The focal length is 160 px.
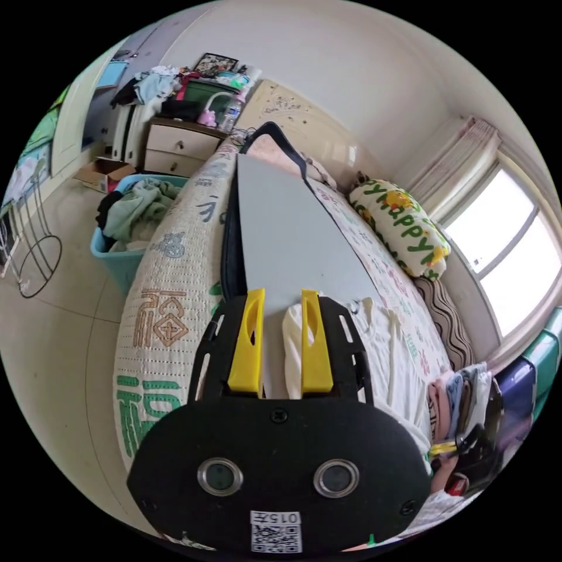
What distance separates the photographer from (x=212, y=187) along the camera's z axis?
39.5cm

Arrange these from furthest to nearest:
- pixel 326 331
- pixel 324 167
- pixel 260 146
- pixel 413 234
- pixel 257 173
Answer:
pixel 324 167
pixel 413 234
pixel 260 146
pixel 257 173
pixel 326 331

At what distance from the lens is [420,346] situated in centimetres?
51.8

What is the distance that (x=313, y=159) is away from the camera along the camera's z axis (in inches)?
42.97

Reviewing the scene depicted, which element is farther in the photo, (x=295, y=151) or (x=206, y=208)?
(x=295, y=151)

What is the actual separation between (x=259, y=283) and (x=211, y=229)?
0.158 metres

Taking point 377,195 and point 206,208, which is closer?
point 206,208

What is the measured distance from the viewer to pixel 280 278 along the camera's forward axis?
0.292 metres

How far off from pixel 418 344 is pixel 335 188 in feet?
4.561

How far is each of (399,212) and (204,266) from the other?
4.959 ft

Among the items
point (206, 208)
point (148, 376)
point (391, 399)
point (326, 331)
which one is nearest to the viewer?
point (326, 331)

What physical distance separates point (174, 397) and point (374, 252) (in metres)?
1.000

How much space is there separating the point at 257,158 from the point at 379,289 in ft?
3.121

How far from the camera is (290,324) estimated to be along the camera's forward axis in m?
0.234

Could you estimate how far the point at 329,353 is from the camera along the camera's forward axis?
0.074m

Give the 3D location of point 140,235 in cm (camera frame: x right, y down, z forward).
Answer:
(-47.3, -16.9, 40.7)

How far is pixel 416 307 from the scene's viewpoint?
789 mm

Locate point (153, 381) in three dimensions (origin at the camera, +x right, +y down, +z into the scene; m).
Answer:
(-0.142, 0.104, 0.128)

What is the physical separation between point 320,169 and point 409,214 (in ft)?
2.753

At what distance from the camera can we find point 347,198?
4.679ft

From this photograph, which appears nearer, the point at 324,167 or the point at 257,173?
the point at 257,173

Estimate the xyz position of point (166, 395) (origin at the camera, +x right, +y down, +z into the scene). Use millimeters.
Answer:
(-125, 117, 126)

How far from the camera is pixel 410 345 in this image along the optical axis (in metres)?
0.473
